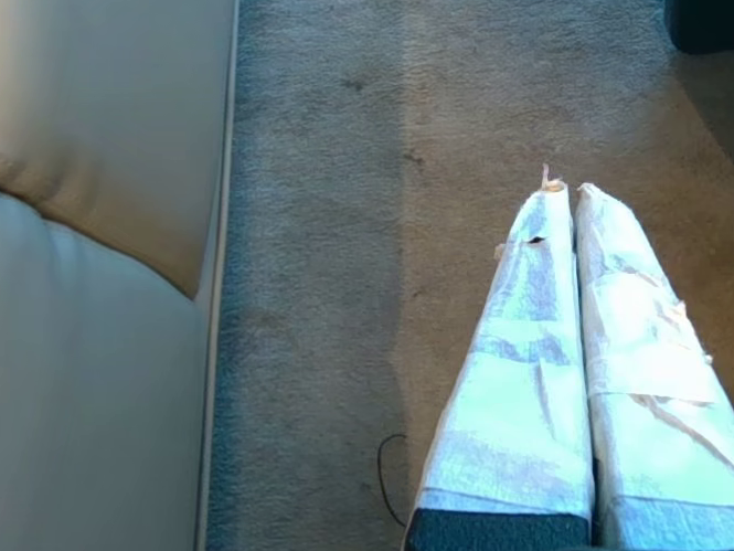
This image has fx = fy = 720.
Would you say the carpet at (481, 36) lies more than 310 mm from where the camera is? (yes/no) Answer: Yes
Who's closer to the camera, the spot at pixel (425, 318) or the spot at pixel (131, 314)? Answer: Should be the spot at pixel (131, 314).
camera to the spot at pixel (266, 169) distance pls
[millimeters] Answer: Around 774 mm.
